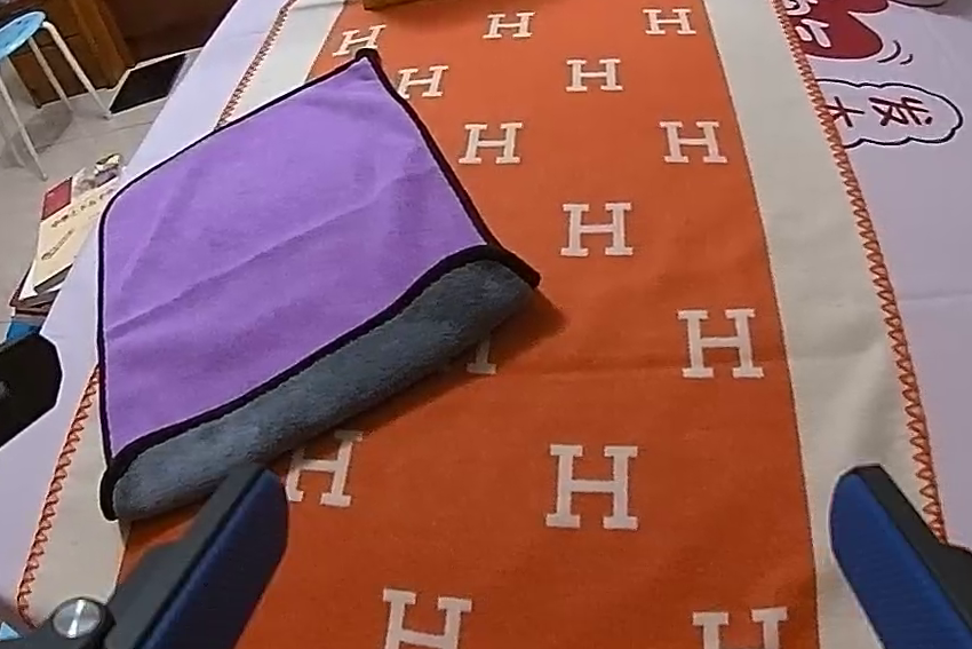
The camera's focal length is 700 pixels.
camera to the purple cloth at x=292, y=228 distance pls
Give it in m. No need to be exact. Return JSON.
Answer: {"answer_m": 0.48}
